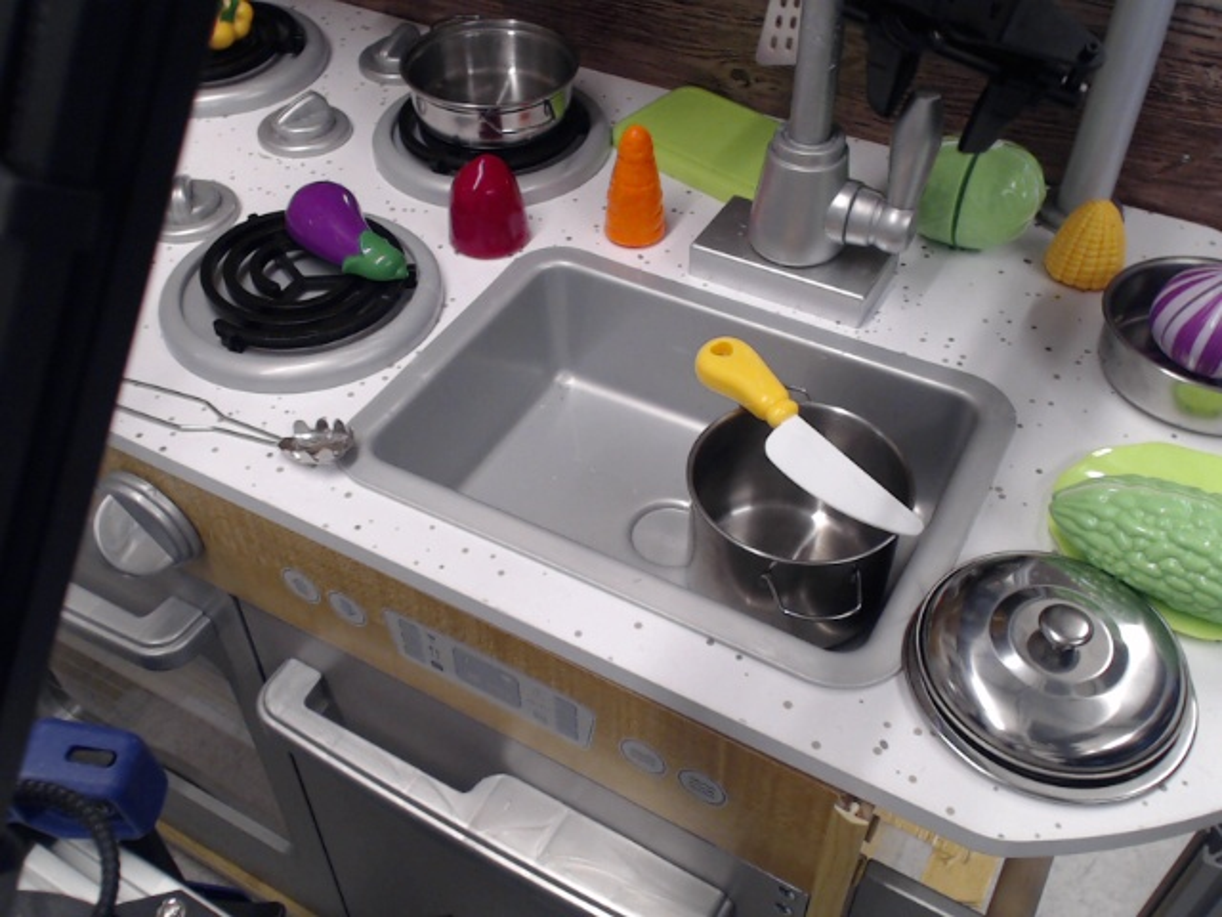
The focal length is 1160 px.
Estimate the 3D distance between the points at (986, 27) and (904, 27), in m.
0.041
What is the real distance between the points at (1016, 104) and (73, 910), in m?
0.430
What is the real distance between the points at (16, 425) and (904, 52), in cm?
43.5
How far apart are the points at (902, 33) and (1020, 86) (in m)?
0.053
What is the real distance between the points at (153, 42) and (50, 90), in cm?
1.5
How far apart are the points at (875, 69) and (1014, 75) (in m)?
0.060
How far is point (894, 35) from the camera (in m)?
0.475
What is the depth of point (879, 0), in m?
0.472
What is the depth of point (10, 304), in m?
0.157
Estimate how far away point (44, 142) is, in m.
0.150
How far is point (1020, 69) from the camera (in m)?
0.461
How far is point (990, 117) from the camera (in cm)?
48.6
